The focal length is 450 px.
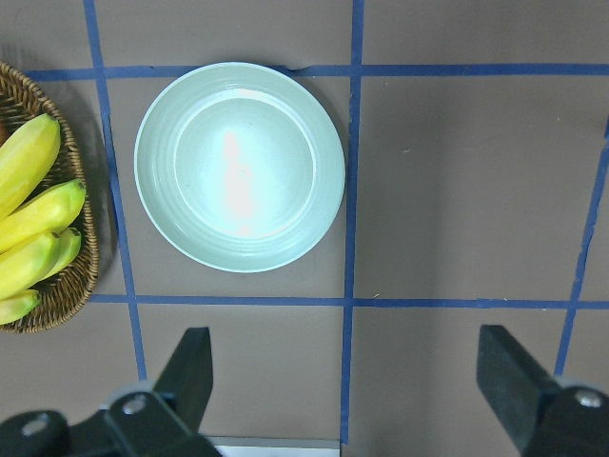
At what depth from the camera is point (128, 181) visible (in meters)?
0.447

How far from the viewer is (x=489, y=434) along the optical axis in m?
0.534

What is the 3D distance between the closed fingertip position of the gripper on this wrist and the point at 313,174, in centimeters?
28.2

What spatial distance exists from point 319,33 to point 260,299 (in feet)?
0.896

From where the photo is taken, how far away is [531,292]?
0.471 m

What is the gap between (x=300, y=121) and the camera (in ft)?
1.348

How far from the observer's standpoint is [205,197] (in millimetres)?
441

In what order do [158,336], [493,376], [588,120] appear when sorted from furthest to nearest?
[158,336] → [588,120] → [493,376]

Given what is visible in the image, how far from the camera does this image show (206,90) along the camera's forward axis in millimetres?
403

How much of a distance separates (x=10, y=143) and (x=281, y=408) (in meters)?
0.393

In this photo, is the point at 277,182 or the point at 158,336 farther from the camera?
the point at 158,336

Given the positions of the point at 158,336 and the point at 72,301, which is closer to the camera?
the point at 72,301

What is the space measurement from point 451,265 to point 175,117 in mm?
310

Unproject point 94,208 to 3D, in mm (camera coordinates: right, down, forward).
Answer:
(-223, -19, 457)

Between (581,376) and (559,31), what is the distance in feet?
1.214

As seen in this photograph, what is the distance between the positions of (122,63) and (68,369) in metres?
0.359

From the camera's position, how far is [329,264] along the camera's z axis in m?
0.468

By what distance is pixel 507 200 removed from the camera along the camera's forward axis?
43.9cm

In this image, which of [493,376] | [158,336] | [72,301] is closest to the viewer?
[493,376]

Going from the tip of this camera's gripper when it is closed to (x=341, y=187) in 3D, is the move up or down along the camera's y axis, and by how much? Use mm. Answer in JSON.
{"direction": "up", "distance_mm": 76}

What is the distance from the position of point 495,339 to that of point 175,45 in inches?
15.00

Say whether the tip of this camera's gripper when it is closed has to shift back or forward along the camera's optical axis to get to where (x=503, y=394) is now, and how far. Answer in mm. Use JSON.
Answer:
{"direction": "back", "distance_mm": 34}

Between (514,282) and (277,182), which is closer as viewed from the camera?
(277,182)

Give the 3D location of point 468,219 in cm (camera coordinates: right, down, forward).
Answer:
(15.7, -0.8, 44.7)

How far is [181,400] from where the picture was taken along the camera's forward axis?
0.370 feet

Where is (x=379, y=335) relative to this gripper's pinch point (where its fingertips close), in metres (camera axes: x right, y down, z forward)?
(0.063, 0.082, 0.335)

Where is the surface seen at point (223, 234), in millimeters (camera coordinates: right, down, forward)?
(-90, 8, 451)
